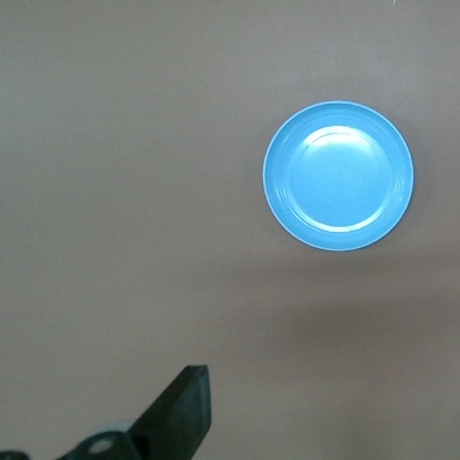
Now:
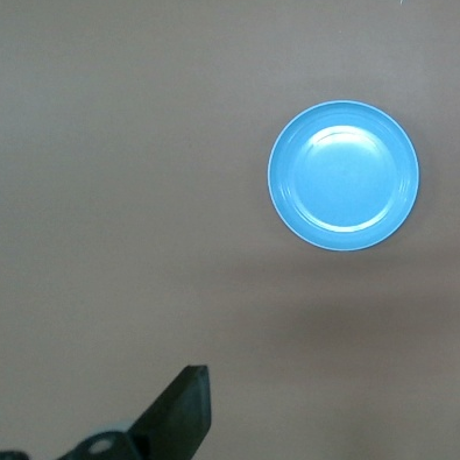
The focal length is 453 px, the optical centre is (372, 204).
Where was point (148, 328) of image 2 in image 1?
[145, 330]
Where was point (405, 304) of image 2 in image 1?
[402, 303]
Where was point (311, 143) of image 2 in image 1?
[306, 144]
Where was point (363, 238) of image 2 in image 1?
[359, 238]
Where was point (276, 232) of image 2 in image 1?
[272, 233]
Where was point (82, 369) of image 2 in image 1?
[79, 372]
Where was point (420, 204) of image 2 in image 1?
[416, 203]
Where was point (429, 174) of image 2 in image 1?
[423, 173]
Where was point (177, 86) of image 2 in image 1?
[172, 89]
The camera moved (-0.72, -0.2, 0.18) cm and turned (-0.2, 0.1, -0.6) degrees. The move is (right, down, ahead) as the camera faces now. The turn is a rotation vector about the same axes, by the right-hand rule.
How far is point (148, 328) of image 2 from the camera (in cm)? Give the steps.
Match in image 1: (145, 330)
Lens distortion: small
With the camera's turn undone = (145, 330) rotated by (0.2, -0.1, 0.6) degrees = (143, 326)
Parallax in x = 143 - 148 = -5 px, too small to triangulate
Estimated depth ≈ 63.4 cm
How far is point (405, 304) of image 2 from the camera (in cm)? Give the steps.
Match in image 1: (402, 303)
Lens distortion: small
With the camera's turn undone = (402, 303) rotated by (0.2, -0.1, 0.6) degrees = (400, 302)
Parallax in x = 400 - 405 = -5 px, too small to triangulate
Estimated depth ≈ 63.9 cm
